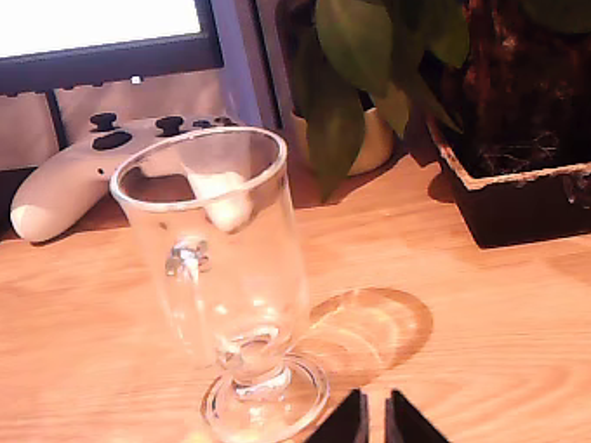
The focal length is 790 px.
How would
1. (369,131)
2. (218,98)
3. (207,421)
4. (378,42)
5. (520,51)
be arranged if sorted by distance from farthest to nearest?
(218,98), (369,131), (520,51), (378,42), (207,421)

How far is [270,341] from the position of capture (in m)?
0.29

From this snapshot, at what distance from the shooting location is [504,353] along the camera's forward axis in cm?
33.4

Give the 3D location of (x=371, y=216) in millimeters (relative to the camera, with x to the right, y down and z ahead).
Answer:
(45, -3, 463)

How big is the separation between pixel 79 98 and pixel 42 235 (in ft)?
0.48

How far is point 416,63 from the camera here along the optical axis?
0.41 m

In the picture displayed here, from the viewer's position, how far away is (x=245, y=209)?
264 mm

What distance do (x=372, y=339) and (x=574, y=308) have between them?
3.68 inches

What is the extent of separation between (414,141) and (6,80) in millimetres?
249

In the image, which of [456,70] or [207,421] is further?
[456,70]

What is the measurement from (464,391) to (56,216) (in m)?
0.29

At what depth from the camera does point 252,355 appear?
0.29 m

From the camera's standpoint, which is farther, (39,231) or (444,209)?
(39,231)

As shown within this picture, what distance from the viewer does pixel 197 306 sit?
27.8 centimetres

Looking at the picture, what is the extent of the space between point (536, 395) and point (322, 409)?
0.09m

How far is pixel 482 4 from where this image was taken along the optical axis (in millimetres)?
415

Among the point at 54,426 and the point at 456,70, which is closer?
the point at 54,426

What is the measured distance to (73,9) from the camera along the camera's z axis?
1.278ft

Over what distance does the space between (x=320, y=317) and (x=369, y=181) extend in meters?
0.14

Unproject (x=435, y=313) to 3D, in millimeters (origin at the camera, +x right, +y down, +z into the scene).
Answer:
(66, 44, 369)

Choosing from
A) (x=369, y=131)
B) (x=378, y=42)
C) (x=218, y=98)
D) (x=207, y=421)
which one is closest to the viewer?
(x=207, y=421)

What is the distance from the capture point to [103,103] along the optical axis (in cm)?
61.2

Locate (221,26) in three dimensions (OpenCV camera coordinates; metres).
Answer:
(-0.035, -0.094, 0.388)
